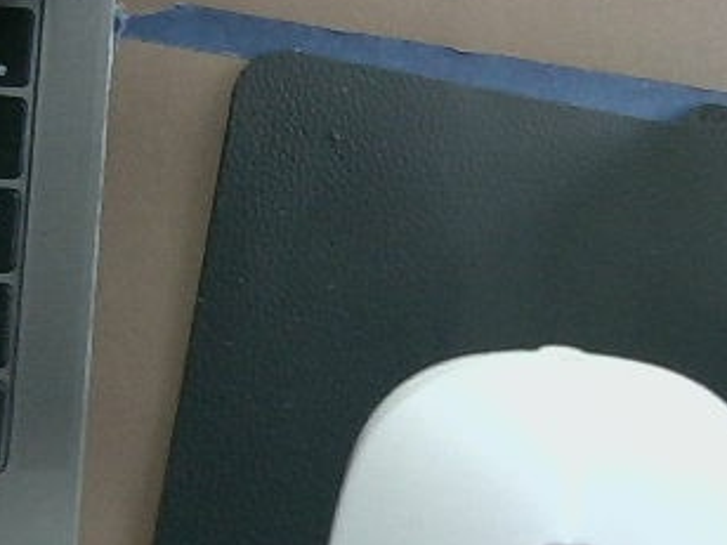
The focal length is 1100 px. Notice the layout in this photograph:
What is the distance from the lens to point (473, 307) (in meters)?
0.244

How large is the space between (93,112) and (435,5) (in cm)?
8.0

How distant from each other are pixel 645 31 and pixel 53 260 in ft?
0.472

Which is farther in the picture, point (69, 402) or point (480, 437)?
point (69, 402)

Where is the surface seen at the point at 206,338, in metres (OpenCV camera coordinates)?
(-0.033, 0.014, 0.236)

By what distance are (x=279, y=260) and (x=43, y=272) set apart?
1.88 inches

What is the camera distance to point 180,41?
23.9 centimetres

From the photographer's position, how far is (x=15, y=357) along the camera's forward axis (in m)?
0.223

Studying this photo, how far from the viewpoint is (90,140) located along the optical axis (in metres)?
0.227

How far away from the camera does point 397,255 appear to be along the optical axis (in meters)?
0.243

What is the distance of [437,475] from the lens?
0.124 m

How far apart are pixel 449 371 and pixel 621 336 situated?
0.126 metres

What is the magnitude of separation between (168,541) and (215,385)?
0.033m

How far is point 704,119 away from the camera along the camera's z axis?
257 millimetres

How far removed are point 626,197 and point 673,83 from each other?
3.1 cm

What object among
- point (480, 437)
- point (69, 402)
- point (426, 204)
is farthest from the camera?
point (426, 204)

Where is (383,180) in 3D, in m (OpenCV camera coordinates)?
(0.004, -0.020, 0.243)

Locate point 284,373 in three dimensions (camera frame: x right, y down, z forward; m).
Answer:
(-0.017, 0.021, 0.238)

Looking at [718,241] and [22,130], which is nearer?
[22,130]

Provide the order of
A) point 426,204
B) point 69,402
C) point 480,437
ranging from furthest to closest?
point 426,204
point 69,402
point 480,437

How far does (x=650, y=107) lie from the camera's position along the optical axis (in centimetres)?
25.5

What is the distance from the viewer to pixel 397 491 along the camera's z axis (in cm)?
12.6
